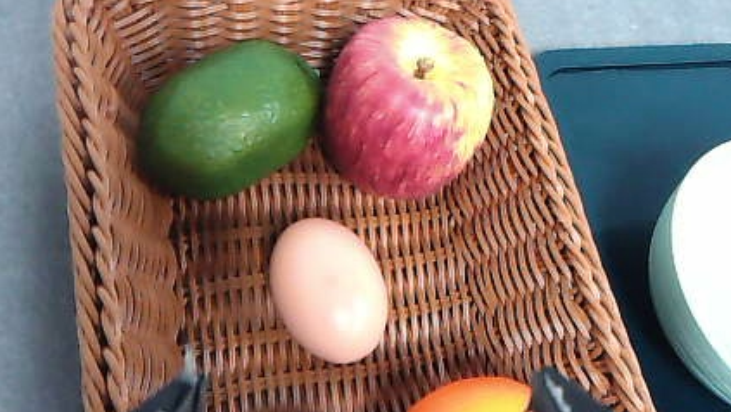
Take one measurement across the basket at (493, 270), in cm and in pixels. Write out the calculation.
Physical size: about 19.8 cm
Opposite edges: (74, 250), (581, 206)
Size in the image = sqrt((581 - 74)^2 + (250 - 206)^2) = 509 px
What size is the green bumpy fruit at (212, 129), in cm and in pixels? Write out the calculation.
Physical size: about 8.0 cm
Opposite edges: (144, 170), (312, 70)
Size in the image = sqrt((312 - 144)^2 + (170 - 70)^2) = 196 px
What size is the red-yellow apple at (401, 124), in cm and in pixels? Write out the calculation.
Physical size: about 7.5 cm
Opposite edges: (379, 193), (435, 24)
Size in the image = sqrt((435 - 379)^2 + (193 - 24)^2) = 178 px
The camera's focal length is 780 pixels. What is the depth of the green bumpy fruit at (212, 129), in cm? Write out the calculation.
Distance from the camera = focal length * physical size / size in the image = 780 * 8.0 / 196 = 31.8 cm
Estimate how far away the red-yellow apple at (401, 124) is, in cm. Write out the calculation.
Distance from the camera = focal length * physical size / size in the image = 780 * 7.5 / 178 = 32.9 cm
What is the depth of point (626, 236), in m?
0.404
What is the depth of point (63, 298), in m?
0.322
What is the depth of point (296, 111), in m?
0.319
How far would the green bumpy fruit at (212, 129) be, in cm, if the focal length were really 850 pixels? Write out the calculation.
Distance from the camera = focal length * physical size / size in the image = 850 * 8.0 / 196 = 34.7 cm
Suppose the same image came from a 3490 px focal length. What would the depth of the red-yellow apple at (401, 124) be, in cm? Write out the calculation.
Distance from the camera = focal length * physical size / size in the image = 3490 * 7.5 / 178 = 147.1 cm
